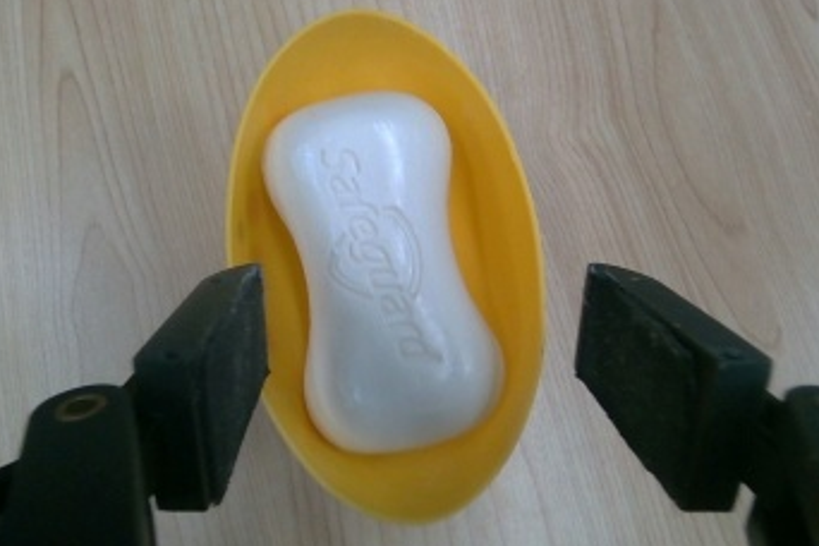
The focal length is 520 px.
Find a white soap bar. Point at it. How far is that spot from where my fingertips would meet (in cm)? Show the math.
Where the fingertips would meet: at (423, 302), depth ≈ 11.2 cm
White soap bar: at (403, 362), depth ≈ 12.2 cm
Forward = object depth − fingertip depth = 12.2 − 11.2 = 1.0 cm
Right of the fingertips ≈ -0.4 cm
Down from the fingertips ≈ 1.5 cm
Straight-line distance = √(forward² + right² + down²) = √(1.0² + (-0.4)² + 1.5²) = 1.8 cm
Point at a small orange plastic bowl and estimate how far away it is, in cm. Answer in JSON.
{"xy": [429, 470], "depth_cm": 12.9}
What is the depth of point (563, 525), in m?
0.170
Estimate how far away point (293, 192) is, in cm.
12.9
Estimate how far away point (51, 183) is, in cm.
18.4
